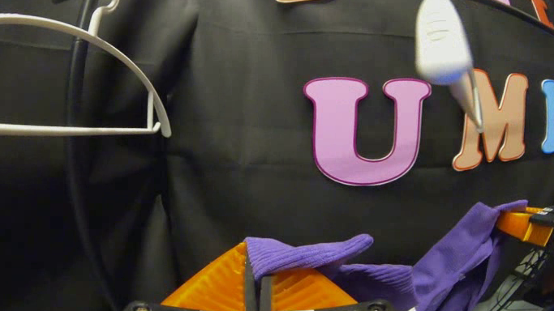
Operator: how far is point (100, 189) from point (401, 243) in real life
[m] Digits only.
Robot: 0.727
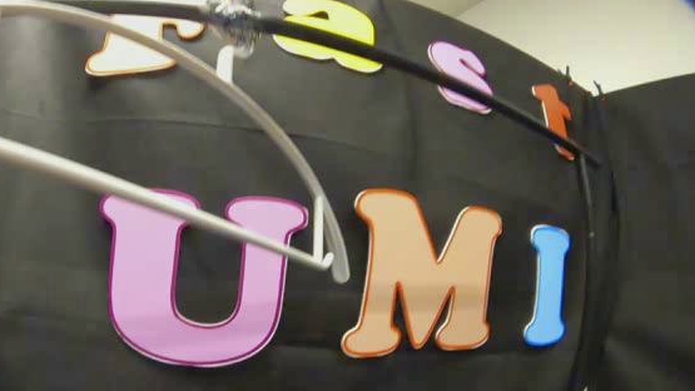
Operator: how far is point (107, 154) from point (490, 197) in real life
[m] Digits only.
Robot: 0.725
